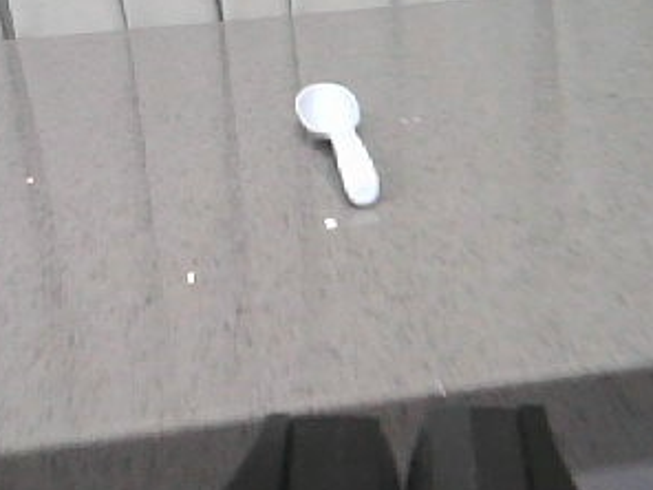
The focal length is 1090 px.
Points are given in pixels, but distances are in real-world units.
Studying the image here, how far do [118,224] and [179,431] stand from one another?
195mm

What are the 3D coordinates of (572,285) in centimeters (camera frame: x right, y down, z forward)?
(9.9, 1.7, 43.4)

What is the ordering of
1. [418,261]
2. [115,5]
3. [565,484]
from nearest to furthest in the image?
[565,484], [418,261], [115,5]

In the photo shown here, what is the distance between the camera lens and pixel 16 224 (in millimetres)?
556

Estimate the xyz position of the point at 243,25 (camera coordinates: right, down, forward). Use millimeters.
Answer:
(-71, -189, 944)

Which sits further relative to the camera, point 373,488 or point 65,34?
point 65,34

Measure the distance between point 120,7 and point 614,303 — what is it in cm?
65.4

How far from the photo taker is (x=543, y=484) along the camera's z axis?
4.02 inches

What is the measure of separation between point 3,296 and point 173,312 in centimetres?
8.1

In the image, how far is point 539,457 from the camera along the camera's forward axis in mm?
106

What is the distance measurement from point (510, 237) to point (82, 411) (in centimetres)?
20.2

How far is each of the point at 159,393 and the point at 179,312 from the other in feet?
0.207

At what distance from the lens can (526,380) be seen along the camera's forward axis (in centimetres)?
37.3

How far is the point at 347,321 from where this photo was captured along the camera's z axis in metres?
0.425

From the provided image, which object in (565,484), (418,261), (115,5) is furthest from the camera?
(115,5)

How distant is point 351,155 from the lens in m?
0.557

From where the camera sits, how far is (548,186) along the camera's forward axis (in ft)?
1.754

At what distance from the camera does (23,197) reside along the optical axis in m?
0.591

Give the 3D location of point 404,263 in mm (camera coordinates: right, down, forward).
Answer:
(34, 8, 468)

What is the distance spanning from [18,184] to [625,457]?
0.369 meters

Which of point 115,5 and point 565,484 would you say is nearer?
point 565,484

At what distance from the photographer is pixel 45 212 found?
0.566 metres

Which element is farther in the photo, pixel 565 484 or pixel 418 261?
pixel 418 261
